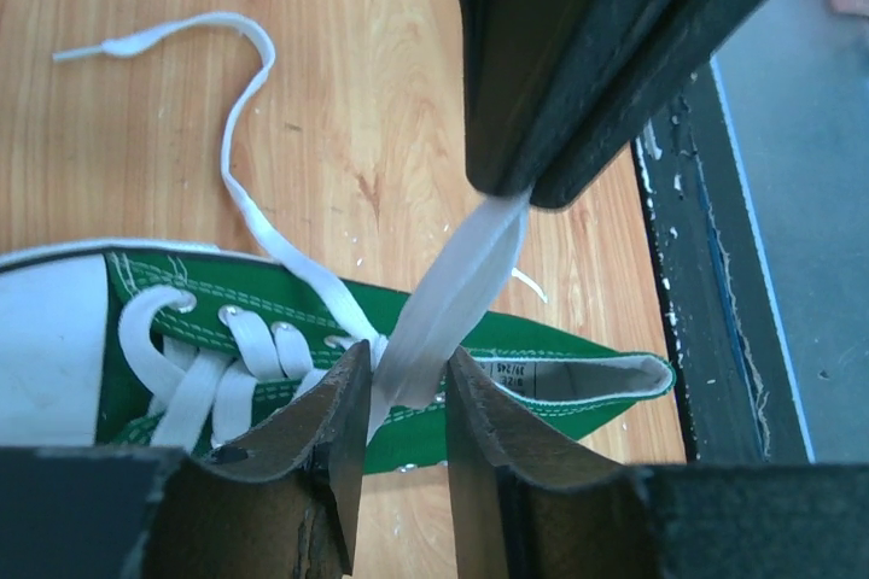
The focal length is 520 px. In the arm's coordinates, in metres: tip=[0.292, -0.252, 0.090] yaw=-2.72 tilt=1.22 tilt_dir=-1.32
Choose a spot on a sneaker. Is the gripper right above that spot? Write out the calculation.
Sneaker: pixel (99, 340)
Spot straight below the gripper: (407, 355)
Offset right in the image ≈ -0.080 m
Offset up in the image ≈ 0.003 m
Image right, in the arm's axes = (cos(yaw), sin(yaw)) = (cos(-2.72), sin(-2.72)) = (-0.912, -0.409)
Image up, in the arm's axes = (-sin(yaw), cos(yaw)) = (0.409, -0.912)
Move = offset right × image right + offset up × image up = -0.080 × (-0.912, -0.409) + 0.003 × (0.409, -0.912) = (0.074, 0.030) m
Goal = tip + move = (0.292, -0.252) + (0.074, 0.030) = (0.366, -0.222) m
Distance to move = √(0.074² + 0.030²) = 0.080 m
Lined up (within 0.02 m)? 0.080 ≥ 0.02, so no
